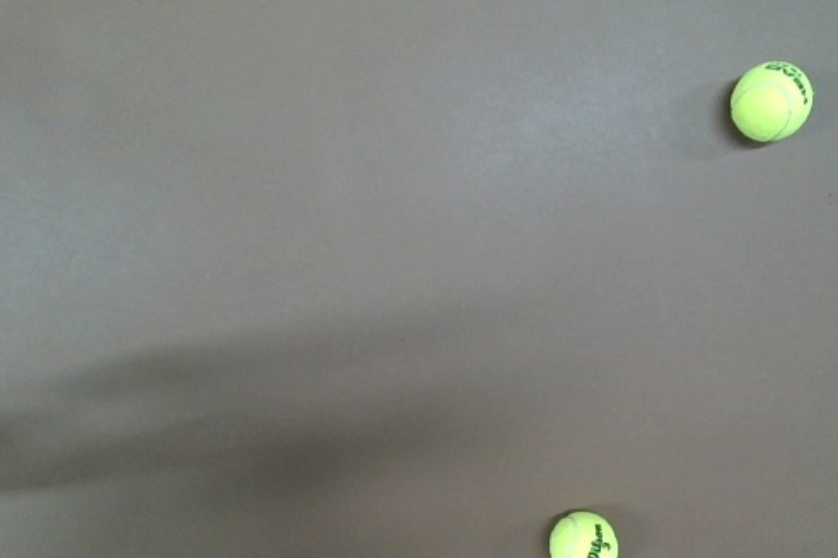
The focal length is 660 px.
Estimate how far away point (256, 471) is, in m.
0.680
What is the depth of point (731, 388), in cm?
66.4
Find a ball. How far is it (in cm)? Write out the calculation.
Pixel: (775, 94)
Edges: (731, 101), (813, 101)
Span in the image = 813 − 731 = 82 px
True span ≈ 6.6 cm
Distance = focal length × true span / span in the image = 660 × 6.6 / 82 = 53.1 cm
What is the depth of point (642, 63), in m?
0.600
